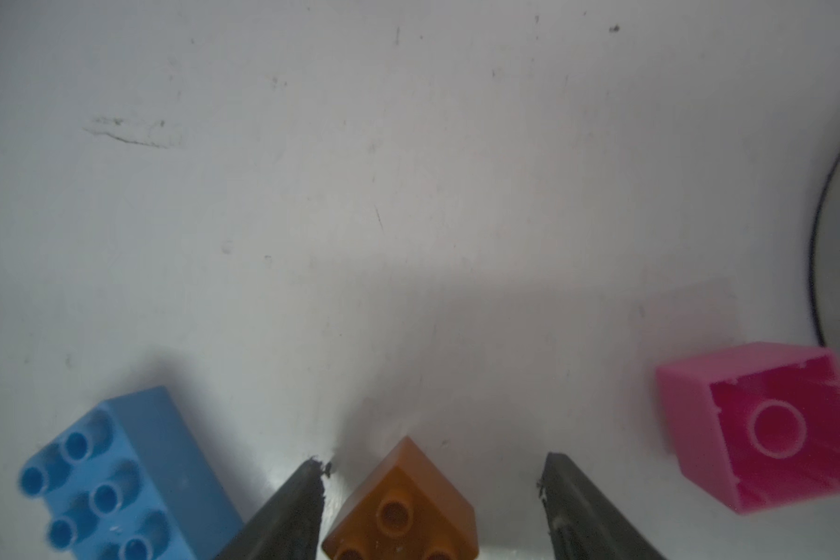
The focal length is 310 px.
Q1. To widen the gap between the brown lego brick @ [405, 516] and the blue brick @ [122, 477] by nudging only the blue brick @ [122, 477], which side of the blue brick @ [122, 477] do you touch, left or right, in the camera's view?
A1. right

Q2. Which side edge of the frame is the blue brick @ [122, 477] closest to: right or left?
A2. left

